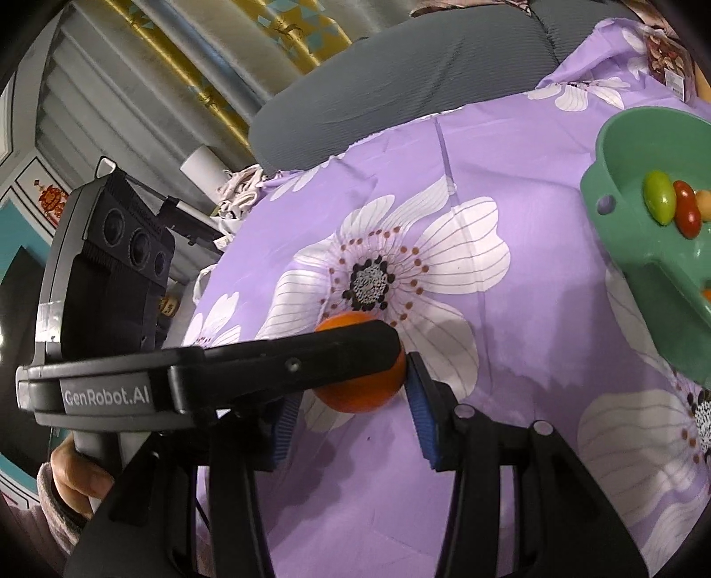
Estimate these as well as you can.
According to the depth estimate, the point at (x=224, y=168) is 1.061 metres from the camera.
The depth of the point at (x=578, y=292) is 0.120 metres.
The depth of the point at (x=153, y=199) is 1.391 metres.
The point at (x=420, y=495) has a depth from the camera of 0.118 metres.
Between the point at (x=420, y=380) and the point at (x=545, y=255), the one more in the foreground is the point at (x=420, y=380).
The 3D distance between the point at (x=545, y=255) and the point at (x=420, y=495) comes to 0.167 metres.
